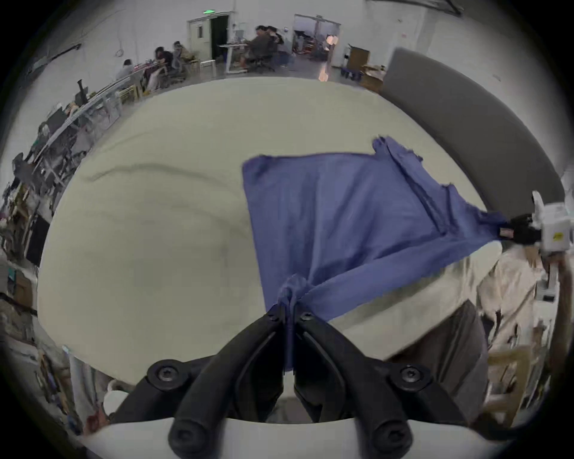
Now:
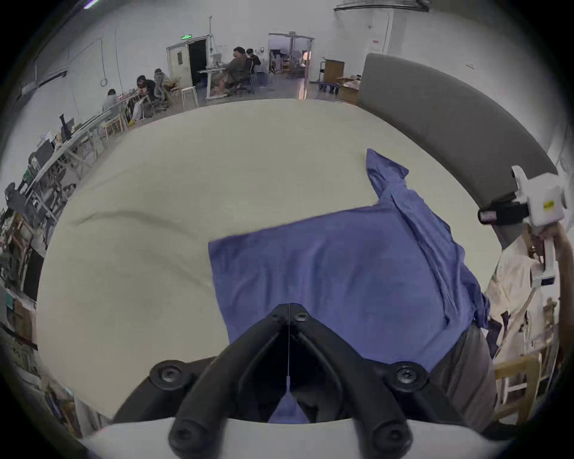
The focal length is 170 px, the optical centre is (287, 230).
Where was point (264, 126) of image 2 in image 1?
[288, 101]
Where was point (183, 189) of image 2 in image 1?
[210, 145]
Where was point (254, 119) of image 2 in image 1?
[278, 93]
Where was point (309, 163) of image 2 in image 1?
[329, 137]
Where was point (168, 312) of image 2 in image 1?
[188, 248]
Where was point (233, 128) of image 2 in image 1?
[258, 99]
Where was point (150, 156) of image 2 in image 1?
[175, 118]
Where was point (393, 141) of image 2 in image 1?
[409, 132]
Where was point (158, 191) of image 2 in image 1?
[184, 146]
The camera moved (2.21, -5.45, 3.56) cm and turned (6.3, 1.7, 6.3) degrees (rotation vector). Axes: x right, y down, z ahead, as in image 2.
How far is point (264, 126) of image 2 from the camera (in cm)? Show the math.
Same point in image 1: (288, 101)
Lens distortion: too large to triangulate
Depth by eye ≈ 61.6 cm
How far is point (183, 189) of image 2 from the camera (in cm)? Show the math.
Same point in image 1: (210, 145)
Lens distortion: too large to triangulate
Depth by eye ≈ 37.1 cm
